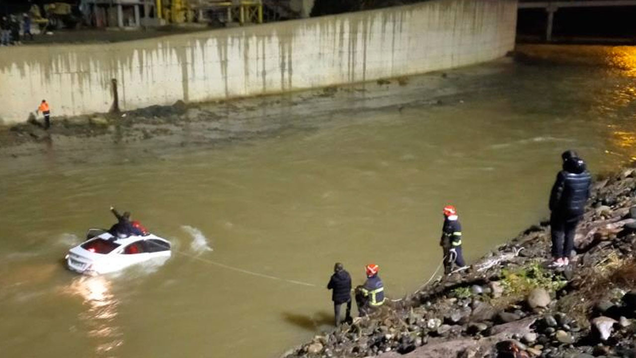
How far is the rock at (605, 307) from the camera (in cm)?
766.4
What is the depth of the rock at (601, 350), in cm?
679.3
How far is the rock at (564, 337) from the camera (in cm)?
729.3
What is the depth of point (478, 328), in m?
8.33
